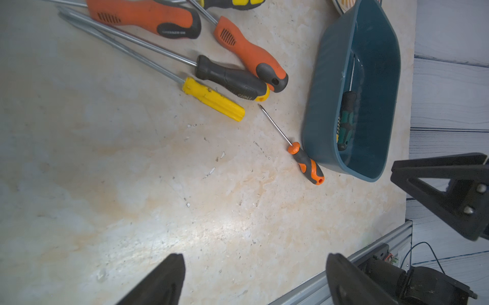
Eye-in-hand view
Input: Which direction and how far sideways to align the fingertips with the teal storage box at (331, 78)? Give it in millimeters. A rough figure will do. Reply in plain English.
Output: Something like 111 mm to the right.
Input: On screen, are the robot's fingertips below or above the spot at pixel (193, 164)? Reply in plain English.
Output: The robot's fingertips appear below the spot at pixel (193, 164) in the 2D image.
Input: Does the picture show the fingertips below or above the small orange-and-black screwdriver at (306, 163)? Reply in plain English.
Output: In the picture, the fingertips are below the small orange-and-black screwdriver at (306, 163).
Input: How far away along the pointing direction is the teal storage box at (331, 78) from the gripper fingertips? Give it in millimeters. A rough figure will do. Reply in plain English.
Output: Looks like 191 mm.
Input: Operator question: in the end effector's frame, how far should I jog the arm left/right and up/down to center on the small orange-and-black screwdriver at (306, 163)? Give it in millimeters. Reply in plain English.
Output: The gripper should go 84 mm to the right and 30 mm down.
